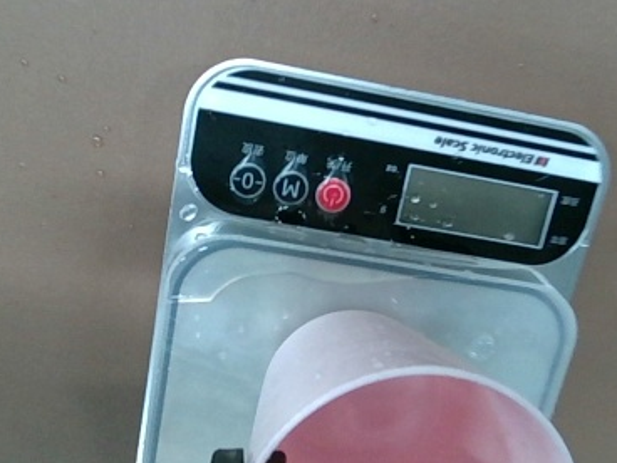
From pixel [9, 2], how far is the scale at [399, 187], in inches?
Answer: 5.7 in
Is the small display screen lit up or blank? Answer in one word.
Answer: Blank
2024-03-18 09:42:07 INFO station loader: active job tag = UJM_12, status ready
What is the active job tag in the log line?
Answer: The active job tag is UJM_12.
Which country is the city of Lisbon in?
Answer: Lisbon is in Portugal.
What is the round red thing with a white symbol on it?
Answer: A power button
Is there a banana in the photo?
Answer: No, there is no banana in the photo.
